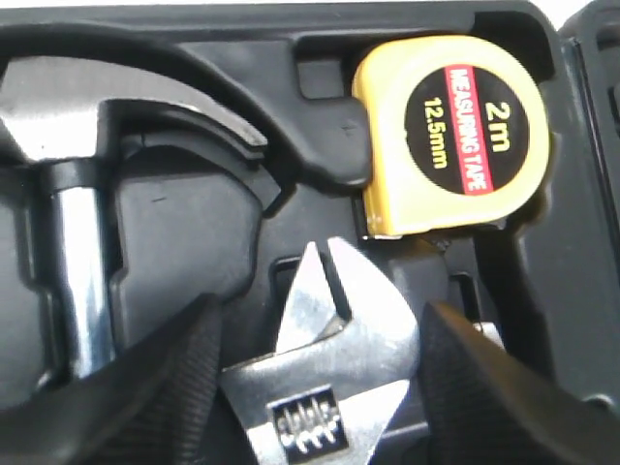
Query: Can I get the width of the yellow tape measure near (456, 135)?
[A] 3 inches
[B] 5 inches
[C] 2 inches
Result: C
